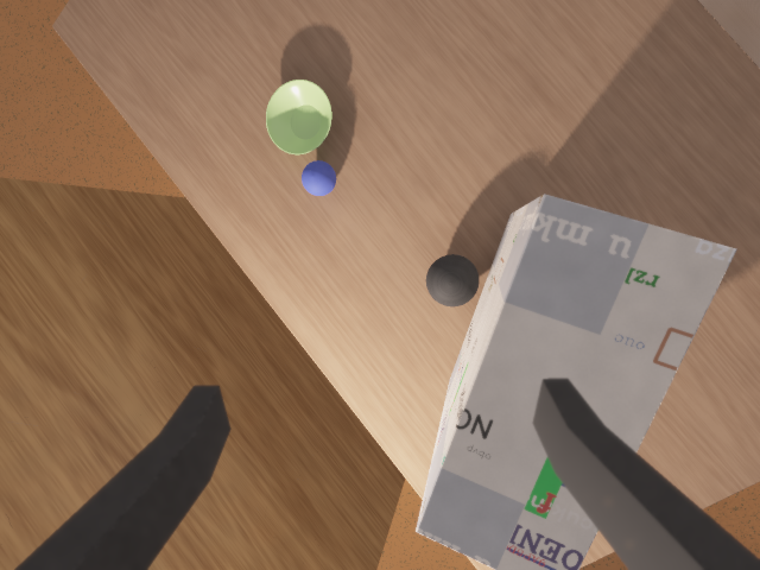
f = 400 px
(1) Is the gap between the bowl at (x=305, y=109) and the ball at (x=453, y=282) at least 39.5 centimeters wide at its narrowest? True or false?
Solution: False
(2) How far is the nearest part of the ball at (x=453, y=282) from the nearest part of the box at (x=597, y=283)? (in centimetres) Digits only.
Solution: 0.7
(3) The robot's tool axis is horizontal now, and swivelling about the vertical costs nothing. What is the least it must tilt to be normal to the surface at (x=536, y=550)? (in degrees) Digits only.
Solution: 90
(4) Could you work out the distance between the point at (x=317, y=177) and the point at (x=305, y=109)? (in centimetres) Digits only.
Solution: 9.5
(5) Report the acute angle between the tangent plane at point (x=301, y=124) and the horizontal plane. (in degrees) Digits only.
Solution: 0
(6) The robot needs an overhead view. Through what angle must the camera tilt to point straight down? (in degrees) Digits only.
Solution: 16
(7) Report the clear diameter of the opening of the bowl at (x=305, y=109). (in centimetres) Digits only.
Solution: 8.0
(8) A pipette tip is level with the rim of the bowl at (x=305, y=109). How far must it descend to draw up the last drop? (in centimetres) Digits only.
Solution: 2.0
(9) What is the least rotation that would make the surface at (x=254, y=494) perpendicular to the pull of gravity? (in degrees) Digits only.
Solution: 90
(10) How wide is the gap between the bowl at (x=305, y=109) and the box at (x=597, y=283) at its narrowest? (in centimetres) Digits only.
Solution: 22.1
